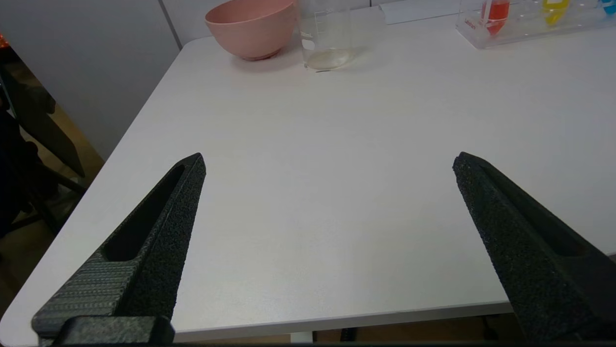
Which of these is closer to the viewer: the point at (227, 15) or the point at (233, 200)?
A. the point at (227, 15) B. the point at (233, 200)
-> B
Which sits in front relative to the camera, the point at (383, 290) or the point at (210, 107)?
A. the point at (383, 290) B. the point at (210, 107)
-> A
How far from the camera would you say the point at (139, 311) is?
A. 39 mm B. 70 mm
-> B
So is the point at (249, 208) further from the camera than 100 mm, would you say?
A. No B. Yes
-> B
From this vantage point, how far off is the point at (245, 289)?
A. 237 mm B. 376 mm C. 595 mm
-> A
